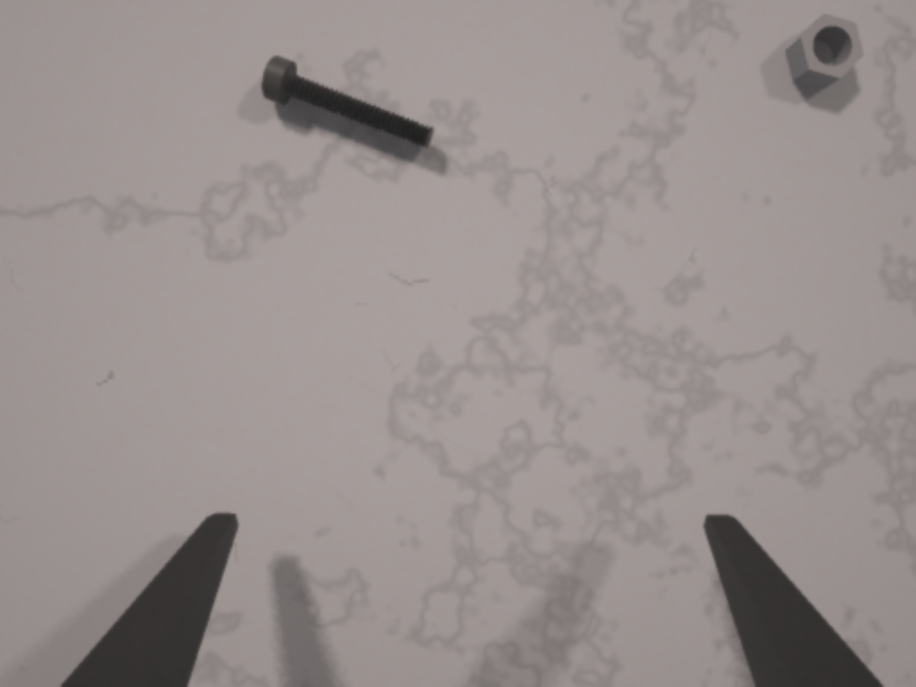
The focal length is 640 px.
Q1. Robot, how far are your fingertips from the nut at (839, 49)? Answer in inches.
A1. 5.3

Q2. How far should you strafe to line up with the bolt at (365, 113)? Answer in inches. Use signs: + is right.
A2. -0.9

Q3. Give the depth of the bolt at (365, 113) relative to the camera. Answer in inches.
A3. 5.5

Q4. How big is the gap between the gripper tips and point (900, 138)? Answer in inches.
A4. 5.2

